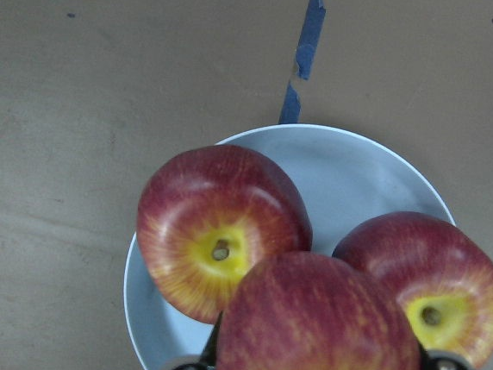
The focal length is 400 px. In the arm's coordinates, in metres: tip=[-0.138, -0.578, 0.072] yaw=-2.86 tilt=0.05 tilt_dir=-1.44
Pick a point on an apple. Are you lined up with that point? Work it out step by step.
Apple: at (221, 209)
Where the gripper would land: (297, 277)
Error right in the image ≈ -0.032 m
Error up in the image ≈ 0.050 m
Image right, in the arm's axes = (cos(yaw), sin(yaw)) = (cos(-2.86), sin(-2.86)) = (-0.961, -0.278)
Image up, in the arm's axes = (-sin(yaw), cos(yaw)) = (0.278, -0.961)
Move = error right × image right + error up × image up = -0.032 × (-0.961, -0.278) + 0.050 × (0.278, -0.961) = (0.045, -0.039) m
New position = tip + move = (-0.138, -0.578) + (0.045, -0.039) = (-0.093, -0.617) m
Distance to move = √(0.045² + (-0.039)²) = 0.060 m
Lined up (within 0.02 m)? 0.060 ≥ 0.02, so no
